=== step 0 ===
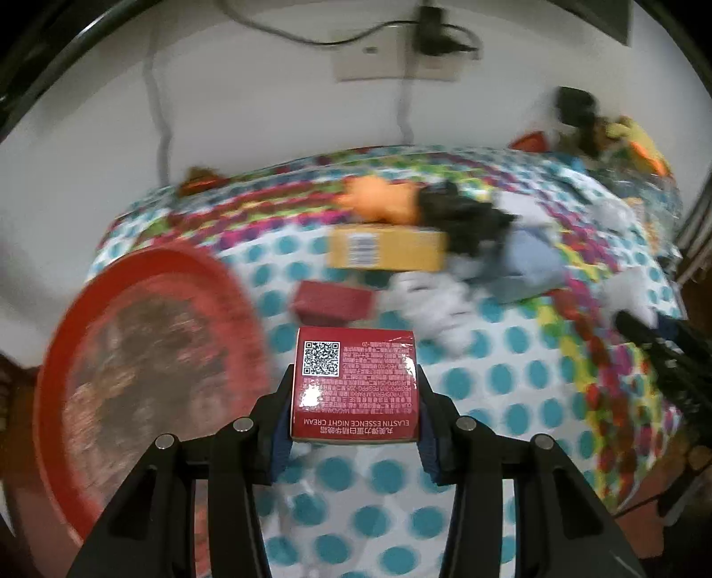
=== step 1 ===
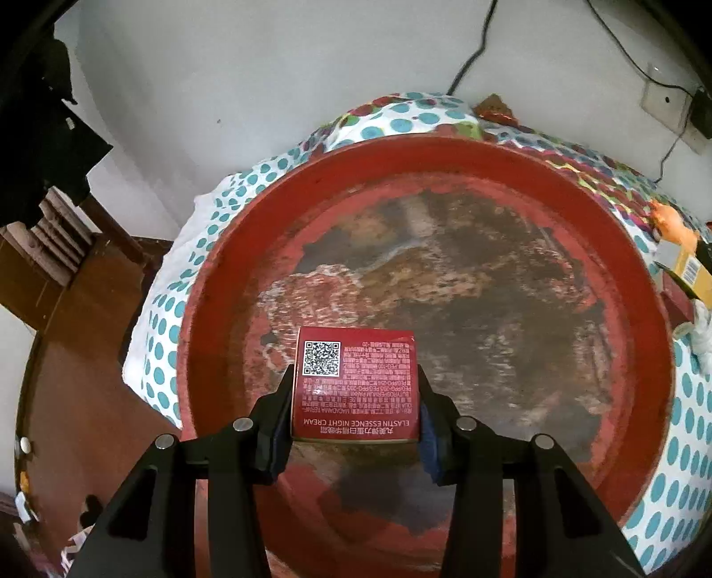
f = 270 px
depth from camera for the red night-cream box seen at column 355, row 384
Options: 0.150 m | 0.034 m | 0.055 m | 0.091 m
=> 0.091 m
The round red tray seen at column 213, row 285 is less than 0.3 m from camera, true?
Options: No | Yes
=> Yes
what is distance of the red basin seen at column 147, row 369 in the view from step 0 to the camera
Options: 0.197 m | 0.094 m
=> 0.197 m
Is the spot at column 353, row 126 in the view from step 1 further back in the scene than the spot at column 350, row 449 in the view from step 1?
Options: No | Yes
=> Yes
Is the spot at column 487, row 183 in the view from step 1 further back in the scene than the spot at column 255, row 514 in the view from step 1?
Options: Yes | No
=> Yes
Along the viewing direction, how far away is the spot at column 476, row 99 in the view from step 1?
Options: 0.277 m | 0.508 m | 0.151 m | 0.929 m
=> 0.277 m
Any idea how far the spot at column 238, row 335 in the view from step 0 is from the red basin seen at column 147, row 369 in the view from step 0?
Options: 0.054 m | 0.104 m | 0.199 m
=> 0.104 m
